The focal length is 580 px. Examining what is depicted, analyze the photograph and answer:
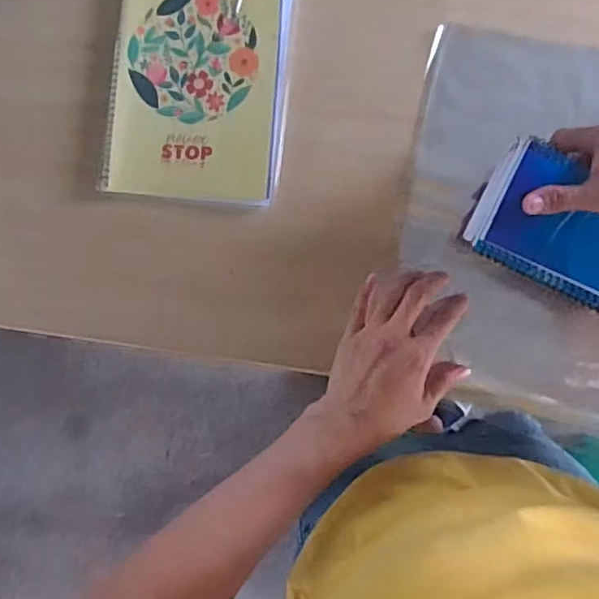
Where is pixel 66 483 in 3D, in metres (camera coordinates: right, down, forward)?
(-0.608, 0.469, 1.584)

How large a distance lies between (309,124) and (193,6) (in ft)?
0.530

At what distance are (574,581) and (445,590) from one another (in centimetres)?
4.7

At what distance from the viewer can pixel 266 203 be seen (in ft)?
1.724

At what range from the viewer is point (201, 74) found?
1.735 ft

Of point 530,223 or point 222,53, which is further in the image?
point 222,53

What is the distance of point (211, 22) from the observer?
0.526 meters

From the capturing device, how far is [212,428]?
1550mm

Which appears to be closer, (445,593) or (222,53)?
(445,593)

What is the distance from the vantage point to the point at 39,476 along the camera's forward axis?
5.292 ft

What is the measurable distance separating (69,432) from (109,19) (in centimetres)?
127.8

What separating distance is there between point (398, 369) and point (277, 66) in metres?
0.295

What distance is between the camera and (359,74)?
518 mm

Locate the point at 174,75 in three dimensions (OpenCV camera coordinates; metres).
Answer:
(-0.118, -0.215, 0.530)

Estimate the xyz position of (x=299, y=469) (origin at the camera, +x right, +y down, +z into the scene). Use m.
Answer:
(0.001, 0.123, 0.448)

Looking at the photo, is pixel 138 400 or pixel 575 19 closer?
pixel 575 19

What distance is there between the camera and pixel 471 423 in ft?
2.826

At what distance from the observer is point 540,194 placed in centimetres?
42.1

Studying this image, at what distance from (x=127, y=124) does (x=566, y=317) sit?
1.466 feet

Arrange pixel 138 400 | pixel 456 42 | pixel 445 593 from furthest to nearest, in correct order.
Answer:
pixel 138 400
pixel 456 42
pixel 445 593

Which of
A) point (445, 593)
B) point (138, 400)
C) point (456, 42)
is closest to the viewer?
point (445, 593)

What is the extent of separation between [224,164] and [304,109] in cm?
9.0

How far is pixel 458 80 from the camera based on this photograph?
516 mm
